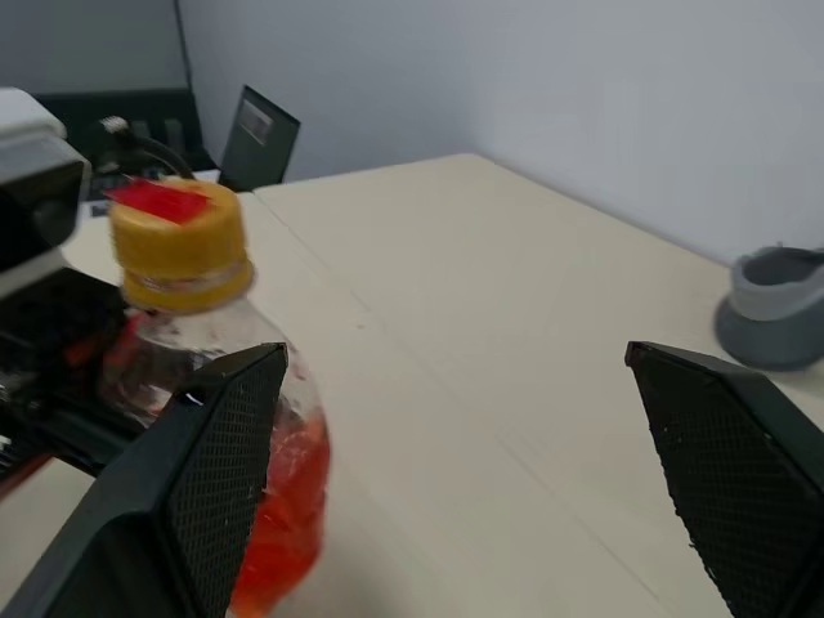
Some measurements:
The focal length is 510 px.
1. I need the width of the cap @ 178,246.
Probably around 3.1 centimeters.
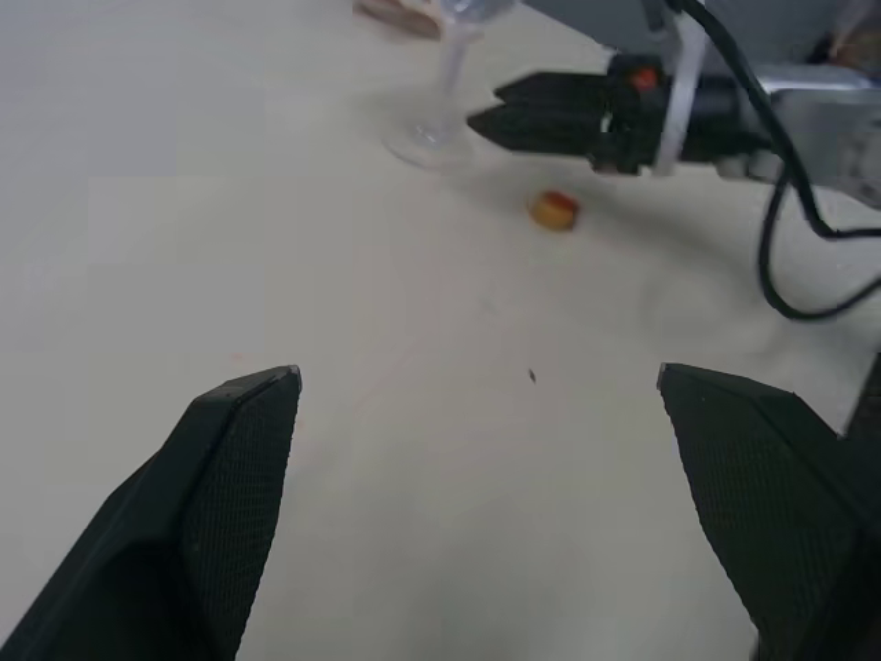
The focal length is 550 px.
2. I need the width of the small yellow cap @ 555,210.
Probably around 3.0 centimeters.
